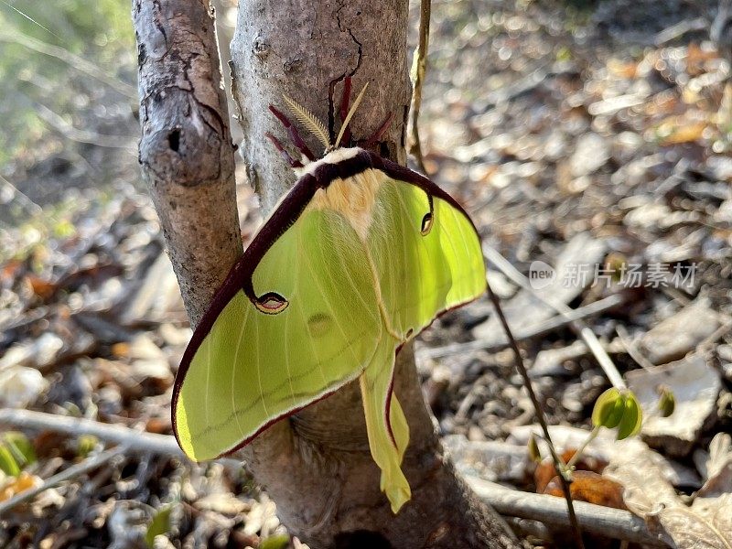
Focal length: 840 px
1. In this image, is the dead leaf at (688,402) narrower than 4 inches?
yes
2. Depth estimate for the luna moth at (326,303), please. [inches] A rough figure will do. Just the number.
9
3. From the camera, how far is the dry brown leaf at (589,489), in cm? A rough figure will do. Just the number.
30
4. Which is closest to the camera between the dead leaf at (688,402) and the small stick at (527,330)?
dead leaf
